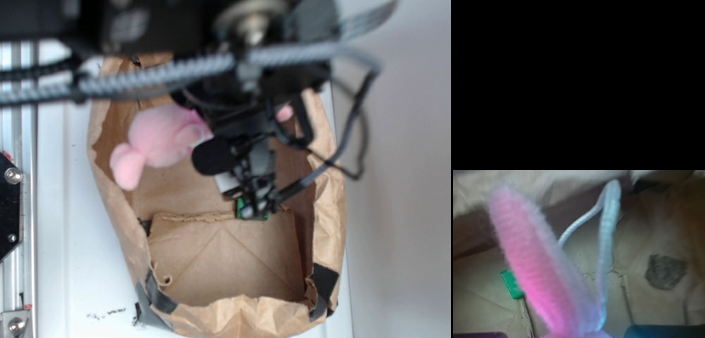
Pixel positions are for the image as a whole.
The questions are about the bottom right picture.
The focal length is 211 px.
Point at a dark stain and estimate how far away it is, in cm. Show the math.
Pixel: (665, 271)
Edges: (647, 268), (682, 276)
Span in pixels = sqrt((682 - 647)^2 + (276 - 268)^2) = 36 px
Actual span ≈ 3.4 cm
Depth = focal length * actual span / span in pixels = 211 * 3.4 / 36 = 19.9 cm
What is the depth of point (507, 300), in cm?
21.4
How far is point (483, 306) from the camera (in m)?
0.213
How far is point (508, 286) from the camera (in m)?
0.203
